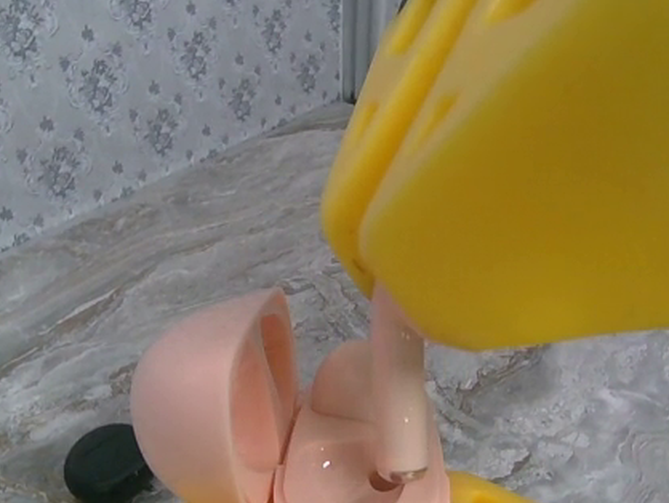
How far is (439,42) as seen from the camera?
0.066m

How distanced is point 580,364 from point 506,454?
102 millimetres

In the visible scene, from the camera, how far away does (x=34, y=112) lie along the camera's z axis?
551 mm

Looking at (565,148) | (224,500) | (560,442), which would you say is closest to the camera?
(565,148)

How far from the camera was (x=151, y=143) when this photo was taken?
25.85 inches

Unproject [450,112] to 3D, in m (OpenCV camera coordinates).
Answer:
(0.009, -0.011, 0.050)

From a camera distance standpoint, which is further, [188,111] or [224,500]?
[188,111]

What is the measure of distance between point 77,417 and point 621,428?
1.119ft

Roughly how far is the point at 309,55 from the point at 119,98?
27.6 cm

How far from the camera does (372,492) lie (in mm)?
72

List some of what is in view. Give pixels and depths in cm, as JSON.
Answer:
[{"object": "lid", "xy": [213, 399], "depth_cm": 6.3}, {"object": "black round disc", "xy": [109, 463], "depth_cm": 34.1}]

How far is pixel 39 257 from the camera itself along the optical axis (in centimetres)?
53.5

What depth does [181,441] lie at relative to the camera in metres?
0.065

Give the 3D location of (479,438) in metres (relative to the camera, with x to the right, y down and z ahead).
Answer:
(0.089, 0.114, 0.377)

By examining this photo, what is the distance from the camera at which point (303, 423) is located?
0.081 meters

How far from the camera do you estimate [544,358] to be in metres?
0.435

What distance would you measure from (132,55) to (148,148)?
9.4cm

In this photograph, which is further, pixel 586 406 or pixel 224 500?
pixel 586 406
